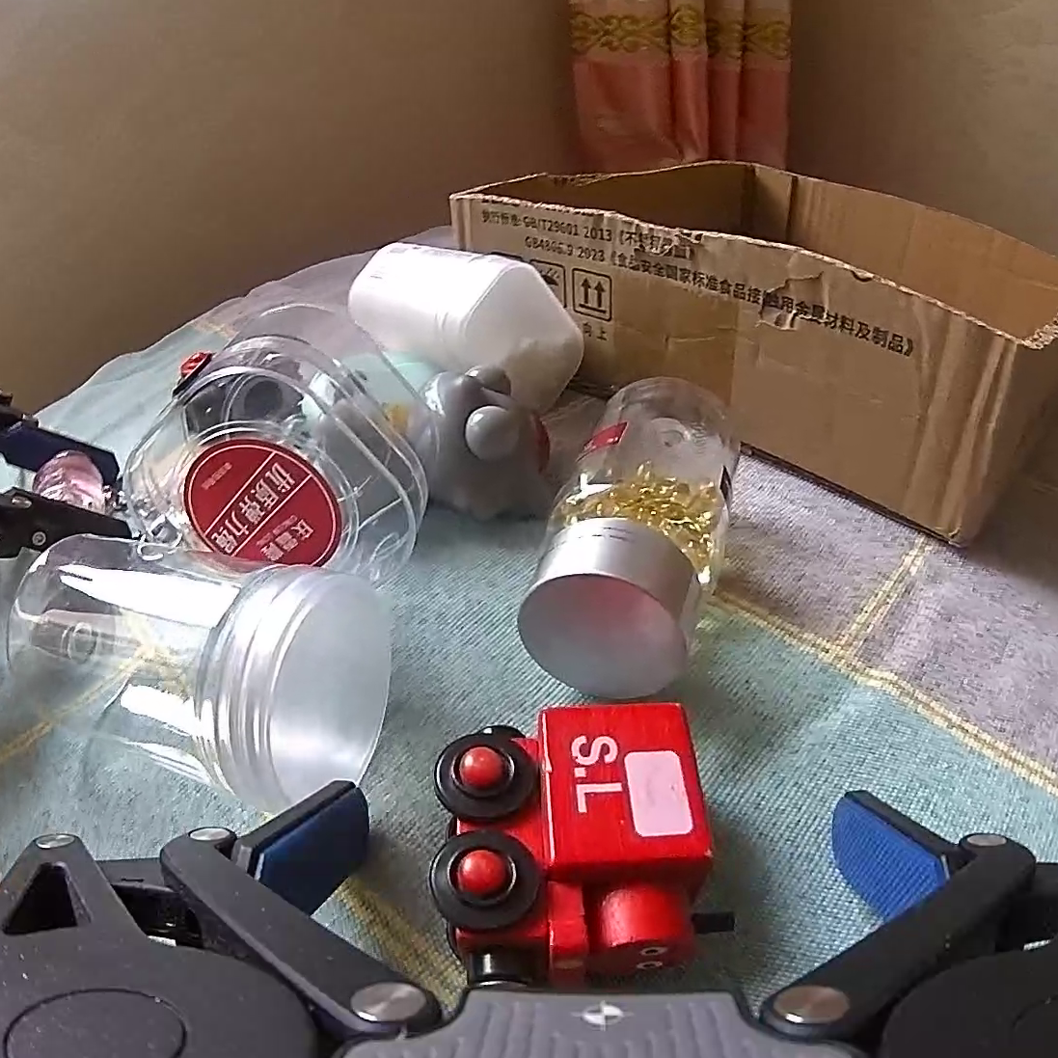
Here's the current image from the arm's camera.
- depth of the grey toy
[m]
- 0.205 m
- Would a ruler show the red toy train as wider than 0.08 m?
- nope
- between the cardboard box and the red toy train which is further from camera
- the cardboard box
